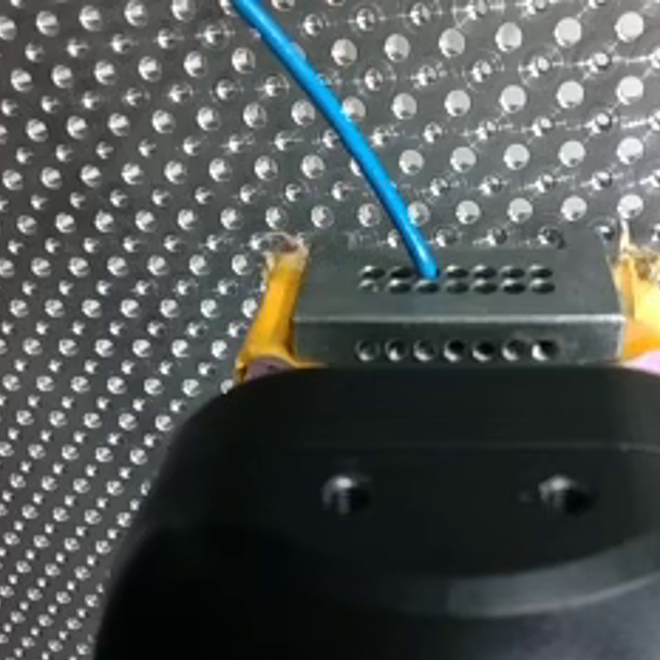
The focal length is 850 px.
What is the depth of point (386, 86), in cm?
30.9
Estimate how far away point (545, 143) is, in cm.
30.5
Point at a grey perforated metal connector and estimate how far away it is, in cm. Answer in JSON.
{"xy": [454, 332], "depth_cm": 11.7}
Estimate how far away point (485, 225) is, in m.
0.325
